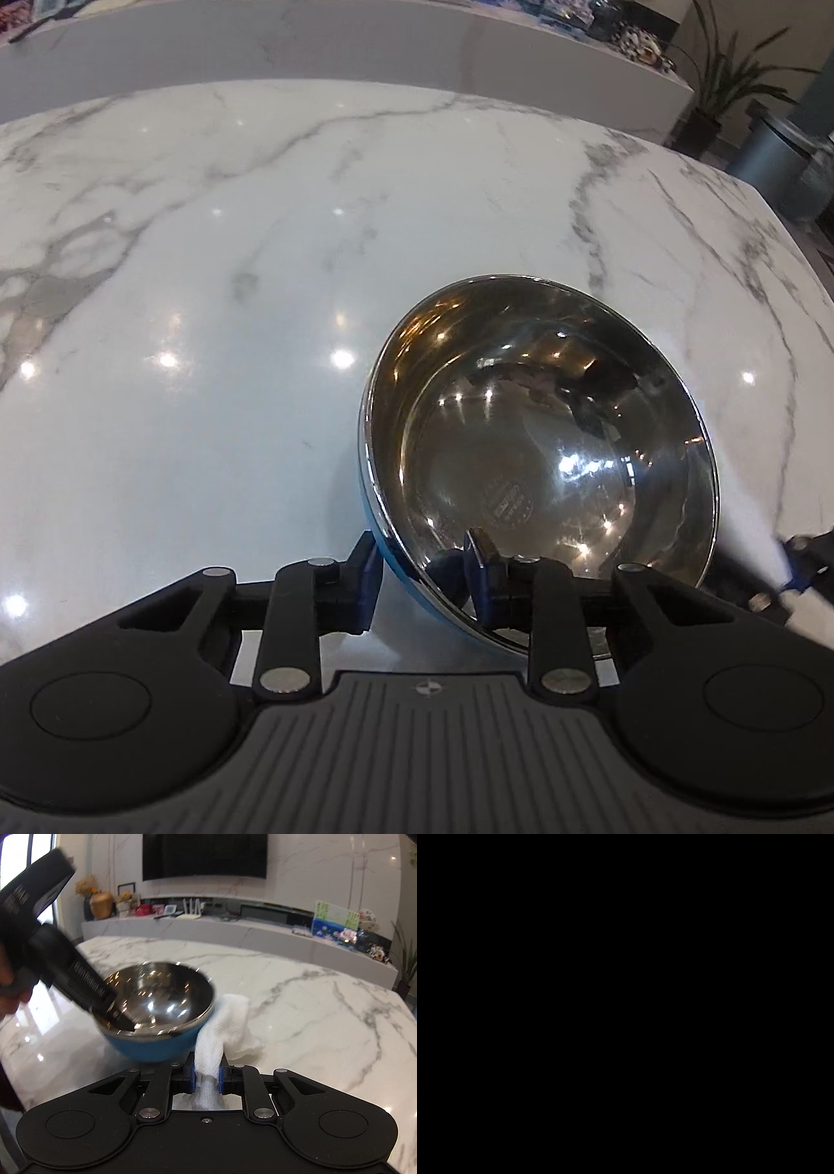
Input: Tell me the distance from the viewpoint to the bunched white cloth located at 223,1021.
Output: Somewhere near 15.0 cm.
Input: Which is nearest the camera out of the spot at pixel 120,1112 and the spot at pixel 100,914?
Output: It looks like the spot at pixel 120,1112 is nearer.
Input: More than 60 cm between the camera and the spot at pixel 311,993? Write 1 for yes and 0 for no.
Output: 0
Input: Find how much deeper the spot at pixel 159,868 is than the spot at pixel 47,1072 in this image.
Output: 129.1 cm farther.
